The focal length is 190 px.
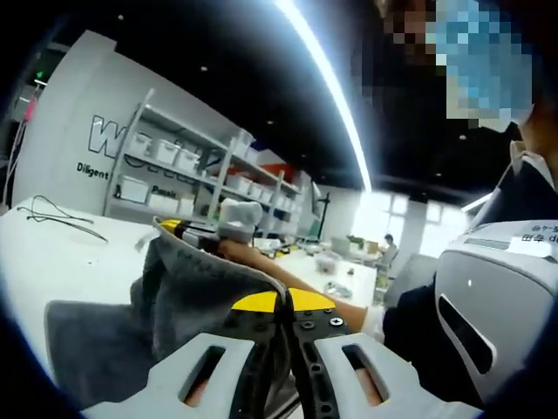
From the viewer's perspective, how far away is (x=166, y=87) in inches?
77.19

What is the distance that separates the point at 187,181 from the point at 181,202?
1.714 feet

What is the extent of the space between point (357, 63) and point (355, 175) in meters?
3.510

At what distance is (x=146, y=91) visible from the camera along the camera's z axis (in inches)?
67.56

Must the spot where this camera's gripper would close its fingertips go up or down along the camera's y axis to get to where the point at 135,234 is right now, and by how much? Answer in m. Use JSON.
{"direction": "down", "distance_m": 0.070}

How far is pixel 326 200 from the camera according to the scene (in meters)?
2.285

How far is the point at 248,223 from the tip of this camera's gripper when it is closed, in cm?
20.2

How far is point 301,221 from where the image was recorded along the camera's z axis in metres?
5.613

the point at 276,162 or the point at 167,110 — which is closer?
the point at 167,110

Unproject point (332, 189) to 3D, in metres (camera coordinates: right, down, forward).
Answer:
(1.682, -0.636, 6.112)

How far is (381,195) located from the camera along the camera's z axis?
17.283 feet

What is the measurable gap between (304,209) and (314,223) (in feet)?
11.314

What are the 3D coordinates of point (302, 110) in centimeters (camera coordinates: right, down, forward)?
(32.3, -158.4, 268.7)

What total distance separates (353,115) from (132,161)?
3369mm

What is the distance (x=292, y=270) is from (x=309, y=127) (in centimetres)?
287.0

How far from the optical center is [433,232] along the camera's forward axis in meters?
4.096

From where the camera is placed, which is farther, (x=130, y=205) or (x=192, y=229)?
(x=130, y=205)

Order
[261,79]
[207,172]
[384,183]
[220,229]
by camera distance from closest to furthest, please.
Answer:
1. [220,229]
2. [261,79]
3. [207,172]
4. [384,183]

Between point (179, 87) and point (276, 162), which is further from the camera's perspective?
point (276, 162)

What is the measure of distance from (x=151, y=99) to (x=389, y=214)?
6298 millimetres

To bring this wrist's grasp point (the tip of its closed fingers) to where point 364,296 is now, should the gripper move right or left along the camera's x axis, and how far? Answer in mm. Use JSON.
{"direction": "right", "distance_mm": 378}

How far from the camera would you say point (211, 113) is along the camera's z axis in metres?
2.841

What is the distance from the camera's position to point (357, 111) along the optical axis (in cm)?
239.0

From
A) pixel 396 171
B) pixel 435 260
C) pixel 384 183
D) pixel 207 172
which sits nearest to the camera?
pixel 435 260

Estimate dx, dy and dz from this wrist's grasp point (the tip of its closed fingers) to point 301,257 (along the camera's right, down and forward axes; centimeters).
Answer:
(14.2, 32.6, 125.5)

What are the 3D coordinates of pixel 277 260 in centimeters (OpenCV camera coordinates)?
(-3.3, 32.0, 111.6)

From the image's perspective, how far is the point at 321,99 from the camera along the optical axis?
2.312 meters
